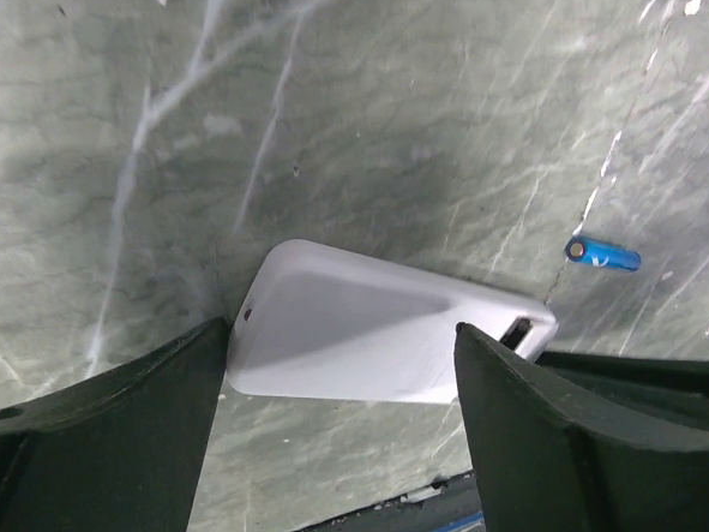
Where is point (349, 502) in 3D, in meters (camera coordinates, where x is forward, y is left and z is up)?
(0.252, 0.003, -0.129)

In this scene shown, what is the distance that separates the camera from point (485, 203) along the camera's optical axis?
0.549 feet

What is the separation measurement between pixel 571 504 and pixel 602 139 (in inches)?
5.70

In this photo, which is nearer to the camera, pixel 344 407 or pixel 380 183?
pixel 380 183

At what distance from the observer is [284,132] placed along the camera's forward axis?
0.125 meters

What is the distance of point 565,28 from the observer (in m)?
0.140

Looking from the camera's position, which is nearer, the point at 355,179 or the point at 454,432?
the point at 355,179

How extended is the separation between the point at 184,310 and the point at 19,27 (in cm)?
8.0

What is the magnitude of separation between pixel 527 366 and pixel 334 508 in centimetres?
18.6

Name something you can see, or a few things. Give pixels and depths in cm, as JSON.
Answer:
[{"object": "battery", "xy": [602, 255], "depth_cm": 19.7}]

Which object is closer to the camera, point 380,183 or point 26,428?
point 26,428

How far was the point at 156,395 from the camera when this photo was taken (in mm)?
97

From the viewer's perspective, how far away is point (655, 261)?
236 millimetres

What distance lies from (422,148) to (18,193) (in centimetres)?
10.7

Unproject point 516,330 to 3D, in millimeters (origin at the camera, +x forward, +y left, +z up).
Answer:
(188, -65, -26)

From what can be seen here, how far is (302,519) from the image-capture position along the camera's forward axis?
0.798ft

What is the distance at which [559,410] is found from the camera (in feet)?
0.266

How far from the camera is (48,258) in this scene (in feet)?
0.390
